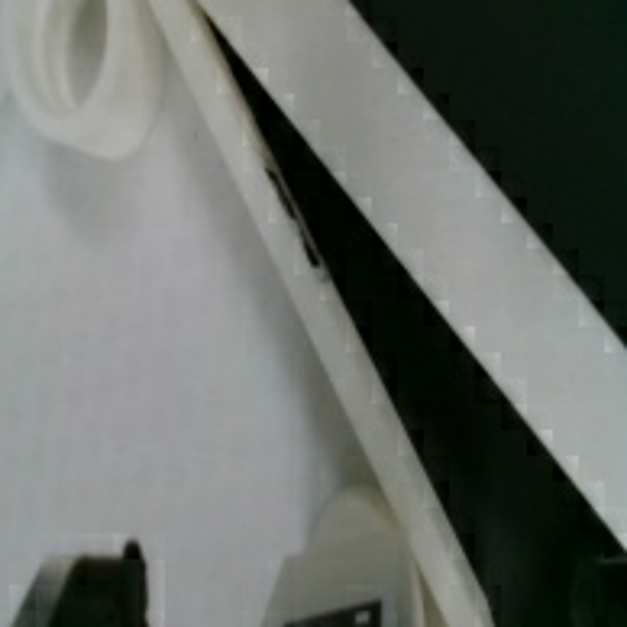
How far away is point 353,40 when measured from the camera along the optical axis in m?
0.12

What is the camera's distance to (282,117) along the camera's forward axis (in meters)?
0.15

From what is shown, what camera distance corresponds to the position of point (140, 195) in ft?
0.51

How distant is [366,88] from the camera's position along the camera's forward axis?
12.0 centimetres

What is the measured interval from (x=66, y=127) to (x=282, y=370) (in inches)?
2.68

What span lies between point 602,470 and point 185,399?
112 millimetres

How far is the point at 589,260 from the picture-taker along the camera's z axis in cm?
14.0

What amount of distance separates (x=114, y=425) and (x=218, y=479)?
34 millimetres

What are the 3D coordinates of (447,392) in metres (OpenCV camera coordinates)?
(0.039, 0.013, 0.147)

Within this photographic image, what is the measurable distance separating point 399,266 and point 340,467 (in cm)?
3.7

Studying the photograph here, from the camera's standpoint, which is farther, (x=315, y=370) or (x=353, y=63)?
(x=315, y=370)

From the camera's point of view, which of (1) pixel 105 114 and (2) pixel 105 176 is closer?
(1) pixel 105 114

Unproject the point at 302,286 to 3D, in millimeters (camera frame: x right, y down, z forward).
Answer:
(-3, -4, 139)

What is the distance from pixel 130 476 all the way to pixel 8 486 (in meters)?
0.04

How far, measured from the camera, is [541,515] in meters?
0.14

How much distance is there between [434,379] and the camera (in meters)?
0.15

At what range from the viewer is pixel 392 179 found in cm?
12.0

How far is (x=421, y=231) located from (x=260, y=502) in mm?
69

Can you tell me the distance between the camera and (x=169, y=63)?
0.497 ft

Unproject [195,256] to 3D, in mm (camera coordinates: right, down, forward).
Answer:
(-35, -10, 154)

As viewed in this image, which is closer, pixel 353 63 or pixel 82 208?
pixel 353 63
